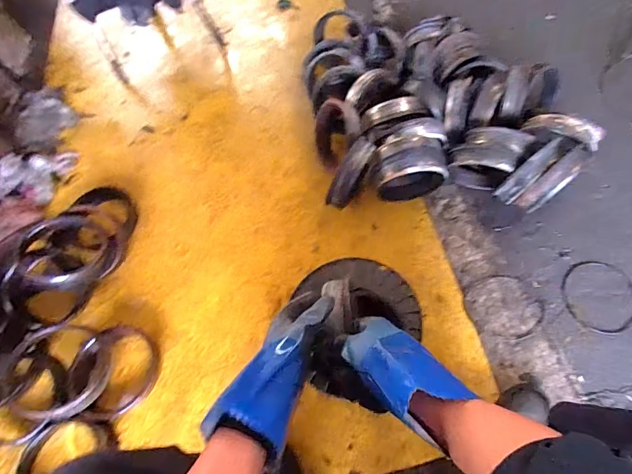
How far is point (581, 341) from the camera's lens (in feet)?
2.22

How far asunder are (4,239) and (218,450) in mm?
859

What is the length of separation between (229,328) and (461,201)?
58.5 centimetres

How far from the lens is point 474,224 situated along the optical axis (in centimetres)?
82.0

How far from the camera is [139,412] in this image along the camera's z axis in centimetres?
73.8

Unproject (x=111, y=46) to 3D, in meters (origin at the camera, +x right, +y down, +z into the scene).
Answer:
(-0.541, -0.512, 1.068)

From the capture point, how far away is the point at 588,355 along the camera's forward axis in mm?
664

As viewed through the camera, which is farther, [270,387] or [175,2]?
[175,2]

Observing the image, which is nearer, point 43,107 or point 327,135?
point 327,135

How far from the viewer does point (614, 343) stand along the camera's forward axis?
0.66 metres

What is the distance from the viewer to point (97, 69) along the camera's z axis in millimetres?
1178

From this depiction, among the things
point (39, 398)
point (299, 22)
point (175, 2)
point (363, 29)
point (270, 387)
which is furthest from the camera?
point (299, 22)

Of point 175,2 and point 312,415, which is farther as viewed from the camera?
point 175,2

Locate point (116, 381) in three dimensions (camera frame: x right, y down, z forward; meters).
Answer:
(-0.378, 0.278, 0.765)

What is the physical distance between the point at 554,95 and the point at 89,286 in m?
1.14

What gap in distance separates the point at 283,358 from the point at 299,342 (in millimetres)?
28

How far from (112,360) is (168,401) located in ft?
0.45

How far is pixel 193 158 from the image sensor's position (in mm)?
999

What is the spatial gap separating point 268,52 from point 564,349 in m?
1.11

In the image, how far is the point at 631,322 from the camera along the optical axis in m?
0.67

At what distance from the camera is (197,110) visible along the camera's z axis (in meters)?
1.08

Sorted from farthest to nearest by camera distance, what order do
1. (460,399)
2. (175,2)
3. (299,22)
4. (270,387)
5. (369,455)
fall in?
(299,22) → (175,2) → (369,455) → (270,387) → (460,399)

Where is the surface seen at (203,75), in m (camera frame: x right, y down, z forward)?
(-0.334, -0.491, 1.174)
